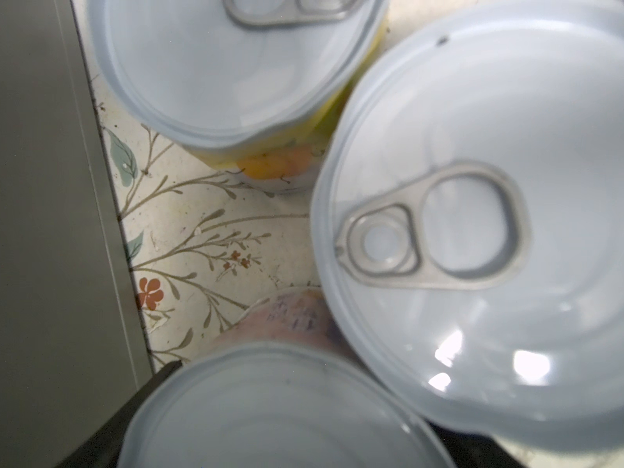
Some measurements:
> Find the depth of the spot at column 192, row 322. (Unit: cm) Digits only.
12.1
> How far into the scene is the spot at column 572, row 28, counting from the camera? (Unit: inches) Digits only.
1.9
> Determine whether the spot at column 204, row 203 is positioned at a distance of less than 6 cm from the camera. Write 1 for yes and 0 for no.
0
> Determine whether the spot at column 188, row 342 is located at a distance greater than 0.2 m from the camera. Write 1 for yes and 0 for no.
0
